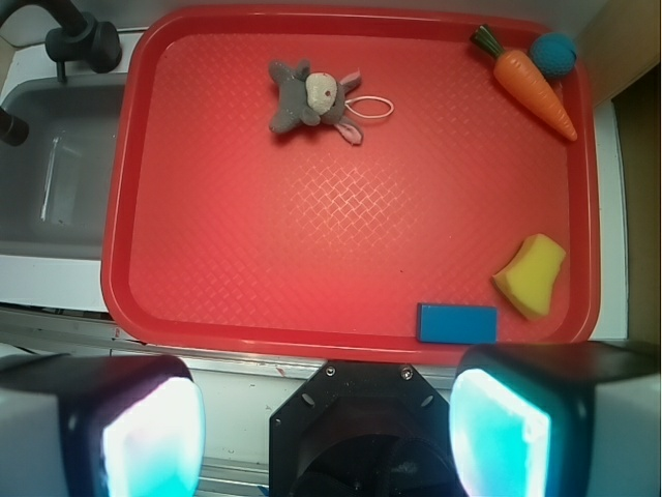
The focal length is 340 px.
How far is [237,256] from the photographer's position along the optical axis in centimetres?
31.1

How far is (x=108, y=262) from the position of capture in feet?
1.002

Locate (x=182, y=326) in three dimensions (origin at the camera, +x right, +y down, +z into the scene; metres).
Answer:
(-0.118, 0.065, 0.303)

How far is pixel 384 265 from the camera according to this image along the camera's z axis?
30.4 centimetres

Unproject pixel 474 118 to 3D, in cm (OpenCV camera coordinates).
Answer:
(15.1, -12.7, 31.4)

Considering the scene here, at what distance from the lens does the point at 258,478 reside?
299 mm

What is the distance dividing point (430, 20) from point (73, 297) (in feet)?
1.448

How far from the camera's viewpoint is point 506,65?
11.56 inches

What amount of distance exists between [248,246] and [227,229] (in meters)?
0.026

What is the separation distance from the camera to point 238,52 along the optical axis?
1.079 ft

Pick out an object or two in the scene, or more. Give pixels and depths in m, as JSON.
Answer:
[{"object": "blue crocheted ball", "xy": [554, 54], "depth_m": 0.281}, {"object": "red tray", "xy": [119, 208], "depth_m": 0.311}, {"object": "yellow sponge", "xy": [532, 275], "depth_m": 0.274}, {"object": "carrot", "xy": [530, 81], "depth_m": 0.290}, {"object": "blue block", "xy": [455, 322], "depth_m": 0.286}, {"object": "grey plush animal", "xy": [307, 97], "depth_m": 0.289}]

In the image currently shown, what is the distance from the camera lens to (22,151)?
1.140ft

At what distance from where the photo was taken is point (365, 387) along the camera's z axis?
28.2 cm

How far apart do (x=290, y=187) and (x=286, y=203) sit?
0.015 m

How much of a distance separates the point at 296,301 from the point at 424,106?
0.218m
